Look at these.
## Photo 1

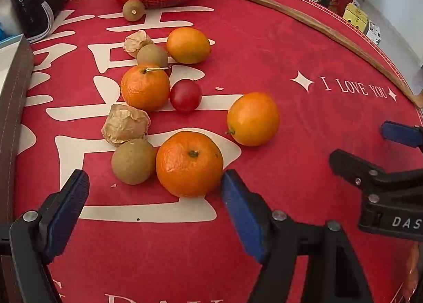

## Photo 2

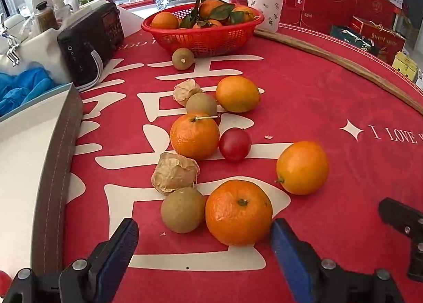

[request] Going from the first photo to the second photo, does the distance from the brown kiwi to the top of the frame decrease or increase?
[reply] Increase.
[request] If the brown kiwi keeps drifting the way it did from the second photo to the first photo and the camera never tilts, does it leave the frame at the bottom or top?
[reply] Top.
